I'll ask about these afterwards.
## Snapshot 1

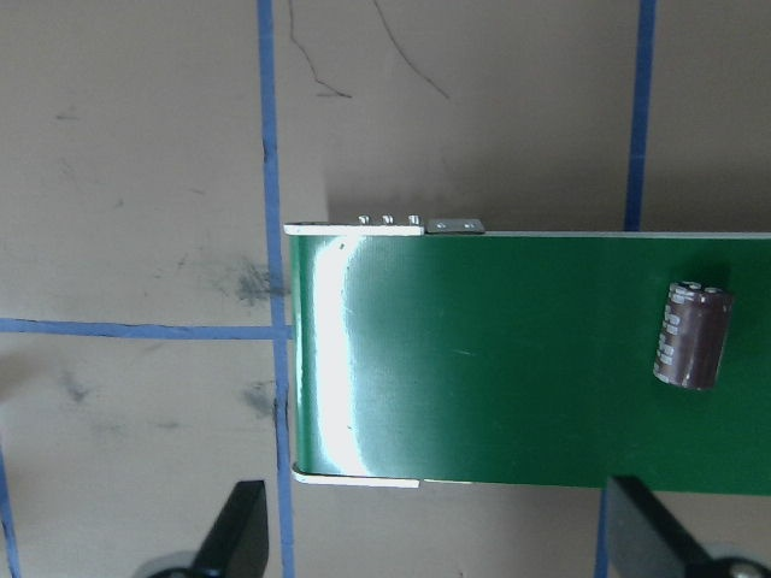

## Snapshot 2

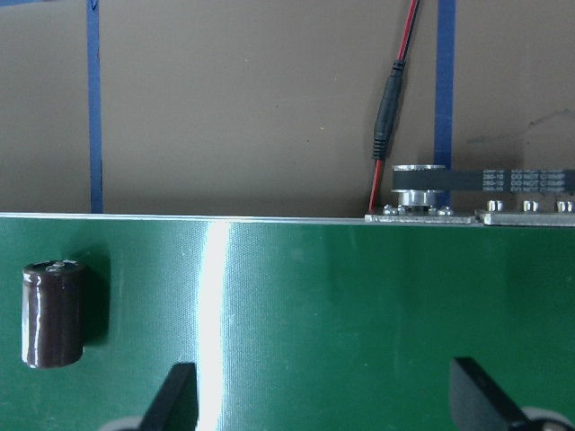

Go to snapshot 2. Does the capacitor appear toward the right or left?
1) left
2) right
1
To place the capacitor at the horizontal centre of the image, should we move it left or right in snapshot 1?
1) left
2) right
1
